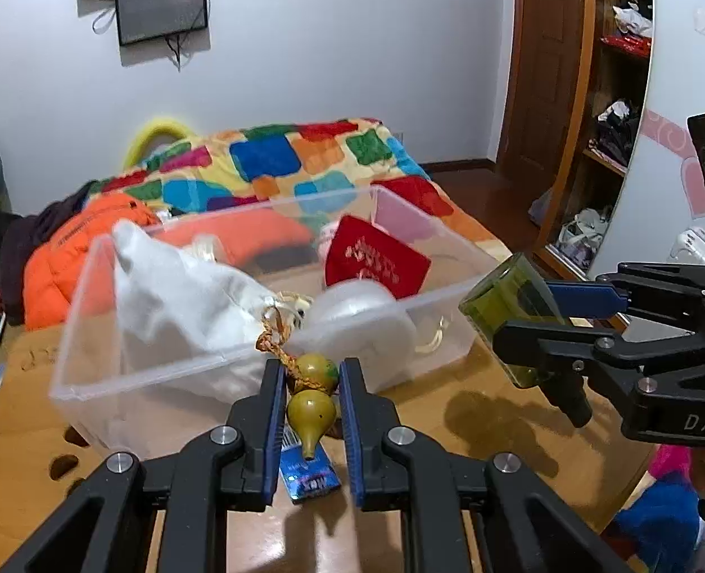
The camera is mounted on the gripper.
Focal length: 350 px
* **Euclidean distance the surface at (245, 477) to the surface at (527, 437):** 19.2 centimeters
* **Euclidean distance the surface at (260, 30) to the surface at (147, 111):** 65.3 centimeters
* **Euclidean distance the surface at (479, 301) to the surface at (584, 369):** 5.4 centimeters
